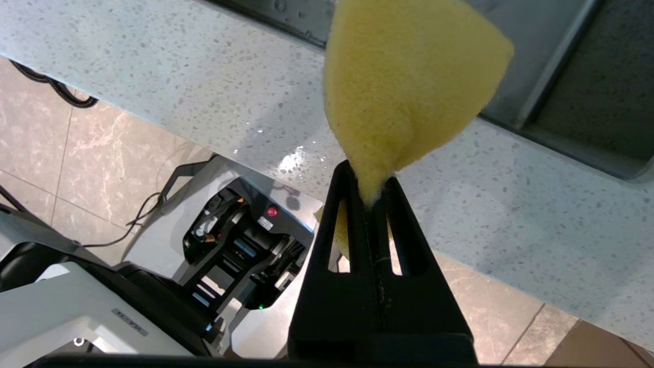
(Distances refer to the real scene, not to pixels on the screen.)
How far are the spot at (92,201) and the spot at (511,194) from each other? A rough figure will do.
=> 1572 millimetres
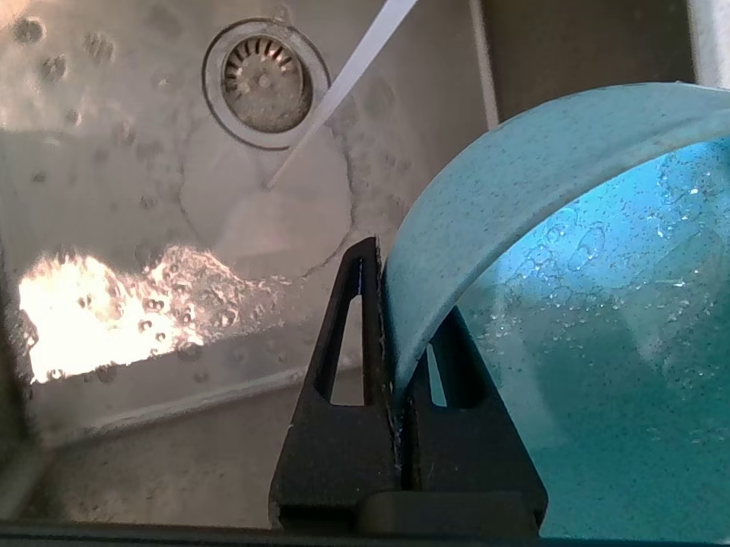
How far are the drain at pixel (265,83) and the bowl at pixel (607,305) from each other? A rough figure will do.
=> 390 millimetres
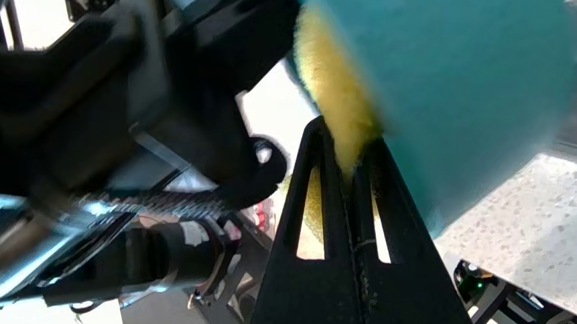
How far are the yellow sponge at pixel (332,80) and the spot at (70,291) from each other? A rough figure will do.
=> 442 millimetres
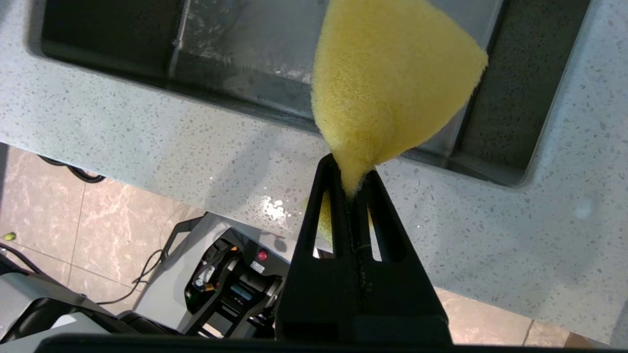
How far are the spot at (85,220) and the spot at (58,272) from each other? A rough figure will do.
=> 307 millimetres
